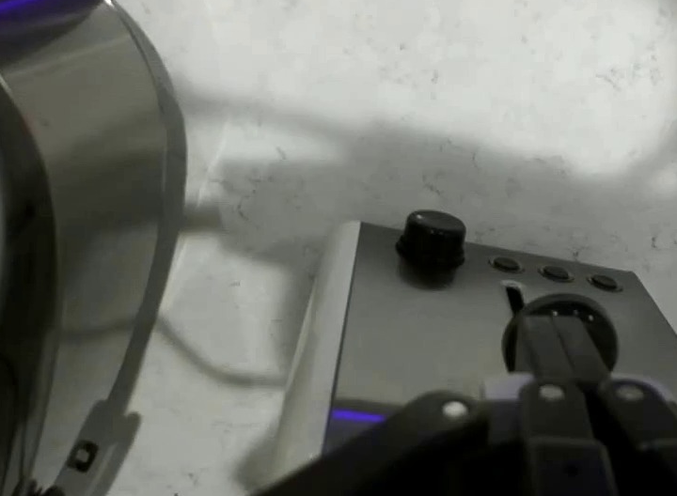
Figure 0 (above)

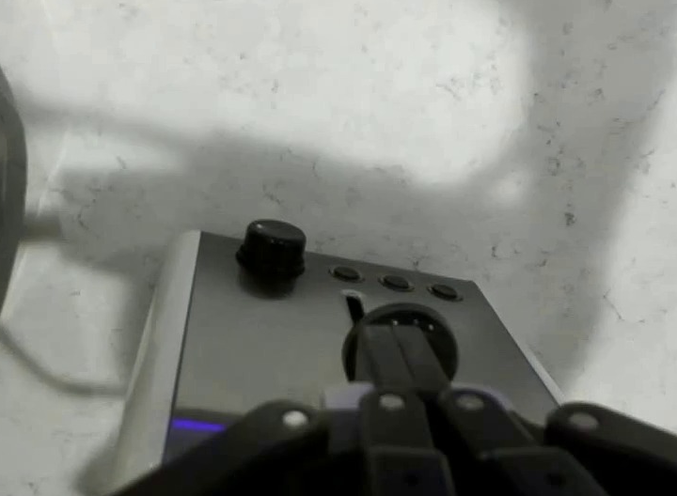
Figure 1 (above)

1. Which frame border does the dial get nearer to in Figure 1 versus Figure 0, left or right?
Left
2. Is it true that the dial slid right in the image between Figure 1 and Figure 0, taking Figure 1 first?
Yes
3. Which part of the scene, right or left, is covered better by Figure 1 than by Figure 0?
Right
